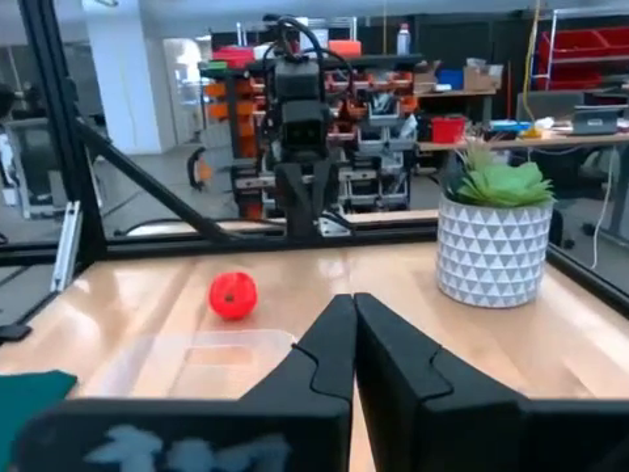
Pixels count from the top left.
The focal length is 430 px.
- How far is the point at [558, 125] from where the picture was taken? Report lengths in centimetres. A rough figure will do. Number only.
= 238
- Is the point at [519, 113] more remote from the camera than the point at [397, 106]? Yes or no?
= Yes.
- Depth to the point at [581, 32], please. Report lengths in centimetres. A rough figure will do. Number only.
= 347
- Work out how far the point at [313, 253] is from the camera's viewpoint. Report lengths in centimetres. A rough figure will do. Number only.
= 70
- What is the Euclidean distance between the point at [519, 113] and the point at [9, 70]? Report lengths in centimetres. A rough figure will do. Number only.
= 444
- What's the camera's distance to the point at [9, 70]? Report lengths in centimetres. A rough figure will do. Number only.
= 396
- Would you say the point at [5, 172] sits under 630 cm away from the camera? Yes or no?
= Yes.
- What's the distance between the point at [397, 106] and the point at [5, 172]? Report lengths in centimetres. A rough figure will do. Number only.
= 314
